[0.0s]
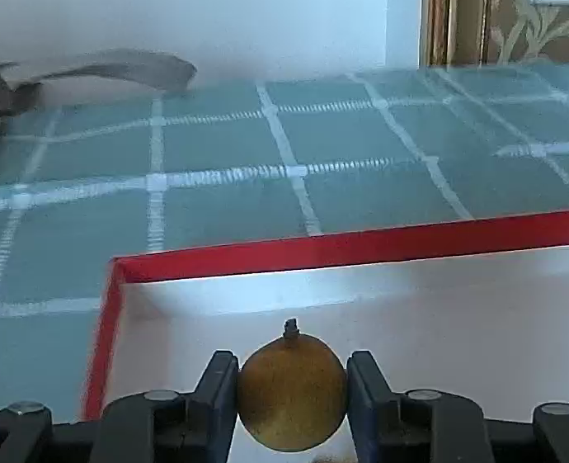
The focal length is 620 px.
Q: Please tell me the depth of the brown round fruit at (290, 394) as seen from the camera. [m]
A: 0.131
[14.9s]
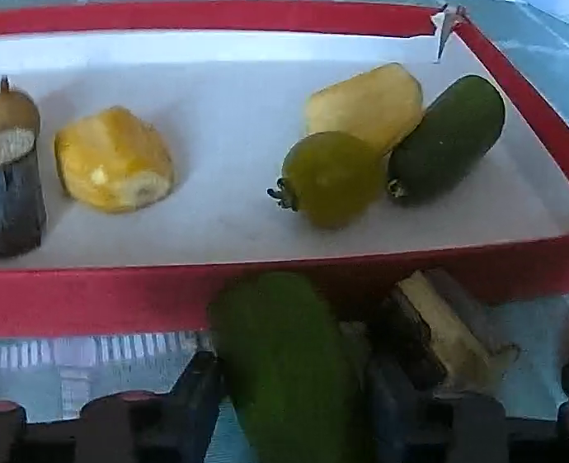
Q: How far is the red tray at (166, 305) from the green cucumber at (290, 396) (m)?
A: 0.055
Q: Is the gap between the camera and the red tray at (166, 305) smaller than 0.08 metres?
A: No
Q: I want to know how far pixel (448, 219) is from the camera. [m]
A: 0.243
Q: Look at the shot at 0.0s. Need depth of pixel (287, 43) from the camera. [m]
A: 0.691
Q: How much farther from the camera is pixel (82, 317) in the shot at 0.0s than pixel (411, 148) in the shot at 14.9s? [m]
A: 0.050
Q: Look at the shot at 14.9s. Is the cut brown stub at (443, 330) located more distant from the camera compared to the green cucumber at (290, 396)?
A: Yes
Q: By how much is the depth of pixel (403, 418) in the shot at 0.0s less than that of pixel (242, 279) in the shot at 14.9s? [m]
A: 0.061
